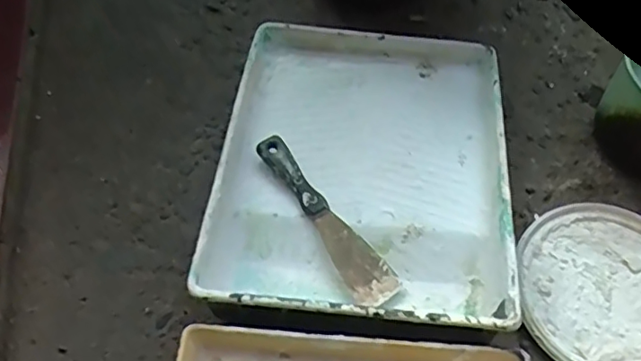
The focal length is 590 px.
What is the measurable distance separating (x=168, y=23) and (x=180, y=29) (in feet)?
0.07

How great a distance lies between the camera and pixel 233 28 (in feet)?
2.52

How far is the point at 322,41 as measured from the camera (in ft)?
2.34

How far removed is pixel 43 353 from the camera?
1.892ft

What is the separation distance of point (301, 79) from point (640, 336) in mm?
438

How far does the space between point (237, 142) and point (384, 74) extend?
0.21 m

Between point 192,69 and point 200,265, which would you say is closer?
point 200,265

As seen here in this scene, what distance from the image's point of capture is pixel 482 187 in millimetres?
607

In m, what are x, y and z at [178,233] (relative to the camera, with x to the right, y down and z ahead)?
(-0.150, 0.055, 0.622)

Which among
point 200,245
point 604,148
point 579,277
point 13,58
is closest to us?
point 200,245

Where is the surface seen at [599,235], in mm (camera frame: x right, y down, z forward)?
(286, 57, 603)

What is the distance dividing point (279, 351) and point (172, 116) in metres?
0.34

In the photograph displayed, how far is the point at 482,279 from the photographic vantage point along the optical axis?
1.900ft

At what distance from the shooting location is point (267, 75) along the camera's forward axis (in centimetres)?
68.3

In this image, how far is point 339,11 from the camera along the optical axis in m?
0.76

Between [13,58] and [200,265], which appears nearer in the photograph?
[200,265]

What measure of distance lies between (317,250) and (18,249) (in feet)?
1.03

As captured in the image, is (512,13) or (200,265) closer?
(200,265)

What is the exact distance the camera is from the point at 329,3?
77.1cm

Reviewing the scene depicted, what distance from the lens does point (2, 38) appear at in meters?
0.73

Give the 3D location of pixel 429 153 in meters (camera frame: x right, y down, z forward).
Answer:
(0.120, -0.030, 0.647)

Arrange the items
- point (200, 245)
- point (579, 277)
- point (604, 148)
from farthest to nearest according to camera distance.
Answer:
1. point (604, 148)
2. point (579, 277)
3. point (200, 245)

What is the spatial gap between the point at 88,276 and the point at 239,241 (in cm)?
16.3
